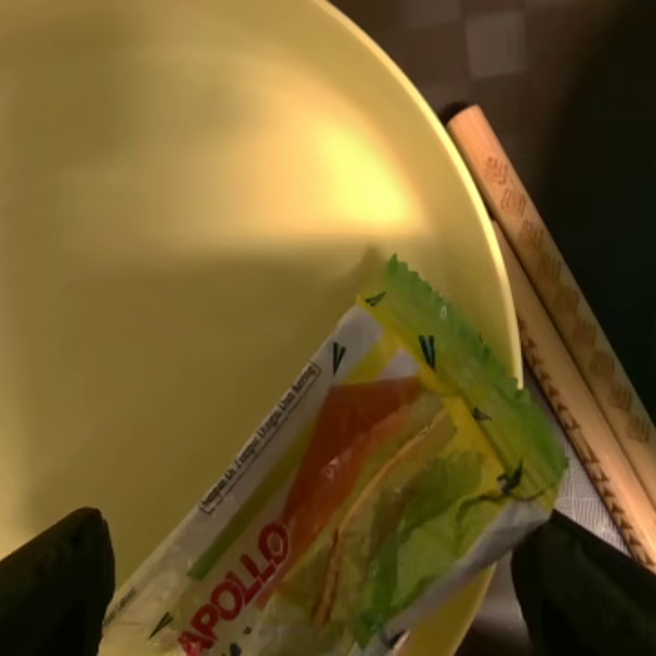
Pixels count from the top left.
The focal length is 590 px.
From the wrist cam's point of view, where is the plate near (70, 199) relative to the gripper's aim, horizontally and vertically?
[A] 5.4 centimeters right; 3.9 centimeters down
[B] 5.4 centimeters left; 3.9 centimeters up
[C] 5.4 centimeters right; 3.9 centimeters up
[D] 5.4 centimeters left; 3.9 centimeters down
[B] 5.4 centimeters left; 3.9 centimeters up

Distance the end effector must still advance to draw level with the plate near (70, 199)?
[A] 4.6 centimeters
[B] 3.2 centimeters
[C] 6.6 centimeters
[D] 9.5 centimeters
[C] 6.6 centimeters

